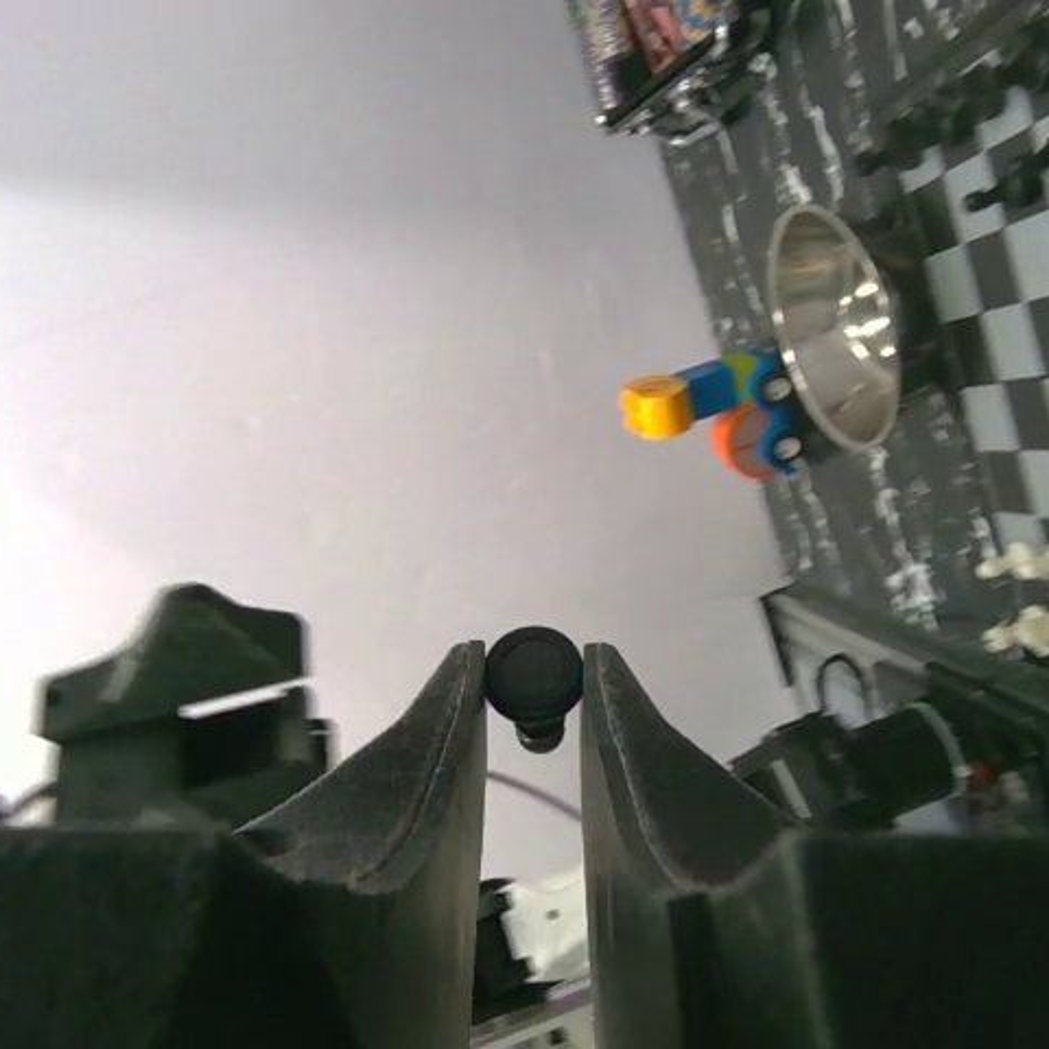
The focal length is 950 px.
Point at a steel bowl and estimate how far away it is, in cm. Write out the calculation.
Location: (838, 322)
Edge pixels: (808, 205), (869, 449)
Size in the image = √((869 − 808)² + (449 − 205)²) = 252 px
Real size ≈ 13.8 cm
Depth = focal length × real size ÷ size in the image = 950 × 13.8 ÷ 252 = 52.0 cm
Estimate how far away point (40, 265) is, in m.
0.800
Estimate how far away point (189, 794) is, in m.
0.334
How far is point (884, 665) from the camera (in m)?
0.702
